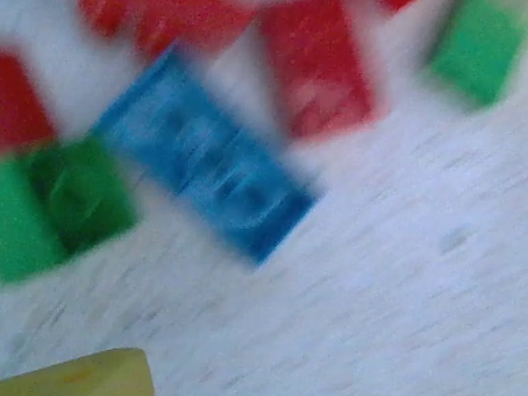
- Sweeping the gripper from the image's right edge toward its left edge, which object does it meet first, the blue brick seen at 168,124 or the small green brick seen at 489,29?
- the small green brick
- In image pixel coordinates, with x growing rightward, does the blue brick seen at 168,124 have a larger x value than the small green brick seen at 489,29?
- no
